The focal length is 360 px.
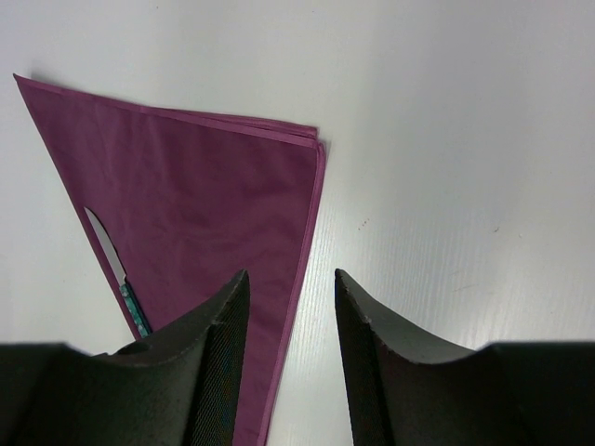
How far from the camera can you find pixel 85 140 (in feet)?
1.577

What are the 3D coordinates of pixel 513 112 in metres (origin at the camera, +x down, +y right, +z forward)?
(-0.085, 0.168, 0.277)

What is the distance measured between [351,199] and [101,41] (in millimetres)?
386

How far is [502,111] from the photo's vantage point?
28.0cm

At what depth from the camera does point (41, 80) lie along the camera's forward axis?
1.688 ft

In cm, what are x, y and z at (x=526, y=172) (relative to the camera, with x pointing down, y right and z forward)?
(-4.0, 17.7, 27.6)

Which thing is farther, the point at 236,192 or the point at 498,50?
the point at 236,192

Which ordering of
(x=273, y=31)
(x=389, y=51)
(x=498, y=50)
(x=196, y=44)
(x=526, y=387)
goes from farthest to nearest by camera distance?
(x=196, y=44), (x=273, y=31), (x=389, y=51), (x=498, y=50), (x=526, y=387)

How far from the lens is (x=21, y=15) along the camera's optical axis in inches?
20.59

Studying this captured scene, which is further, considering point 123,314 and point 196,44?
point 123,314

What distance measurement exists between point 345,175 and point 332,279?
9.9 cm

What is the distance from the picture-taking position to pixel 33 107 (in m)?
0.522

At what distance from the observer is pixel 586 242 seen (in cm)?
26.3

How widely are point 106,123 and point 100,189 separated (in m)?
0.085

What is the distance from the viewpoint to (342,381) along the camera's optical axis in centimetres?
35.0

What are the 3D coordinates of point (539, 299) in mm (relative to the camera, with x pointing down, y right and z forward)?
(58, 188, 278)

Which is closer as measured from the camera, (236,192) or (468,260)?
(468,260)

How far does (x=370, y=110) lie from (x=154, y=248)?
296 millimetres

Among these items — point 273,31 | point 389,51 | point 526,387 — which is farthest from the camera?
point 273,31

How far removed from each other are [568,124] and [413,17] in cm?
14.8

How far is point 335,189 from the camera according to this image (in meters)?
0.340

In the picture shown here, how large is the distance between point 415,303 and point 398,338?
0.842 ft

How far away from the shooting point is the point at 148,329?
45.3 cm
